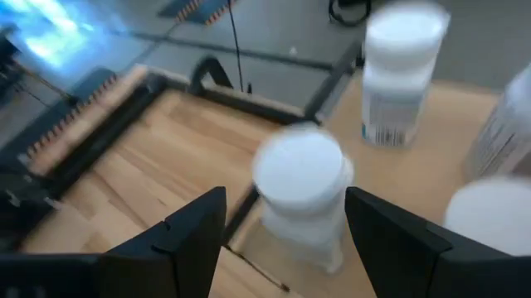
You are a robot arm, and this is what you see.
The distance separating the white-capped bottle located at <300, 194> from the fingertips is 5 millimeters.
